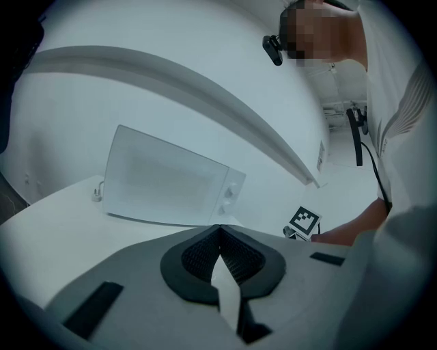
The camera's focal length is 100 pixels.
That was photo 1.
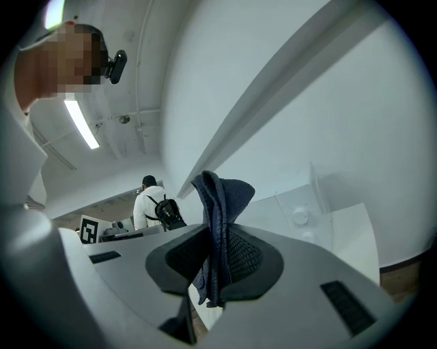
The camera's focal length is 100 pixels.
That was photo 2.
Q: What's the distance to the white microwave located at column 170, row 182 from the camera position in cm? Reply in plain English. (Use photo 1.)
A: I'd say 28.1 cm.
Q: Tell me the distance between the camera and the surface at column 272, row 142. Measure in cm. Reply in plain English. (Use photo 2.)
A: 59.1 cm, roughly.
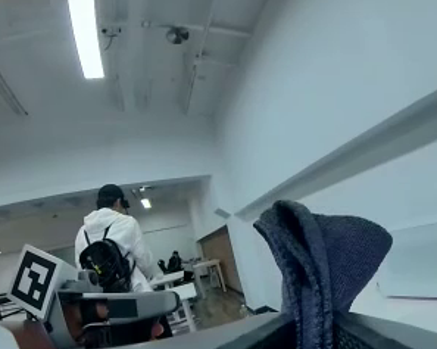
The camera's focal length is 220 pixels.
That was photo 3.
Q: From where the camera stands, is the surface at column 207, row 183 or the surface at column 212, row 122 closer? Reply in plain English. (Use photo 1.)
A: The surface at column 207, row 183 is in front.
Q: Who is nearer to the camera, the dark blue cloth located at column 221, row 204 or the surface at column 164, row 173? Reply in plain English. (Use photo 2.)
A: The dark blue cloth located at column 221, row 204, I think.
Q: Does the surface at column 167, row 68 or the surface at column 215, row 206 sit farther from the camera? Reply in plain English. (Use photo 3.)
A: The surface at column 215, row 206 sits farther back.
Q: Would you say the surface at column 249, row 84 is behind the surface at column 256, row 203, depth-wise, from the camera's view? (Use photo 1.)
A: No.
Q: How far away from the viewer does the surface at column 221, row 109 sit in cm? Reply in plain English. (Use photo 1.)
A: It's 72.8 cm away.
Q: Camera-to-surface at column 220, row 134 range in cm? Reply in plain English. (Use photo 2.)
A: Depth: 79.9 cm.
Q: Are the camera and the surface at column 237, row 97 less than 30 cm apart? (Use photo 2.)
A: No.
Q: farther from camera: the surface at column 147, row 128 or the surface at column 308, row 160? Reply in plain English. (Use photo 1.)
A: The surface at column 308, row 160, it's more distant.
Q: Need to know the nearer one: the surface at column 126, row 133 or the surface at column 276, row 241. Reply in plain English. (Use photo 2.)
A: The surface at column 276, row 241.
